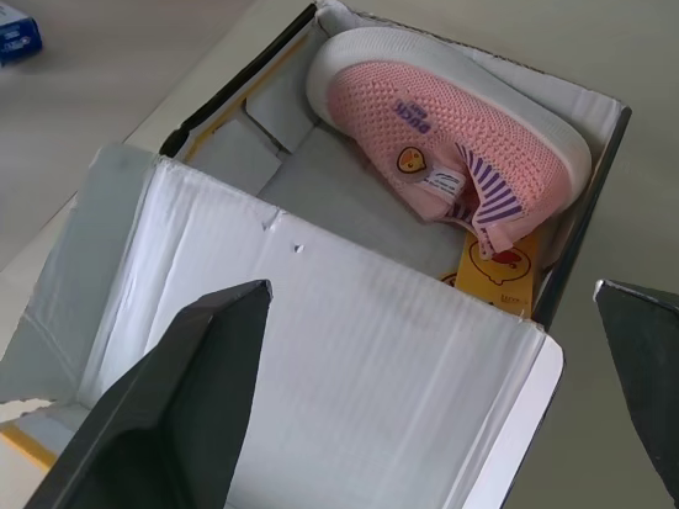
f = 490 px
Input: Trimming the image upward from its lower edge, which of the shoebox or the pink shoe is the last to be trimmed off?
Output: The pink shoe.
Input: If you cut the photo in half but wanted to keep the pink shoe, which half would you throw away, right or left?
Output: Left.
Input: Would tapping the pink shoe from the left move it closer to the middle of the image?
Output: No.
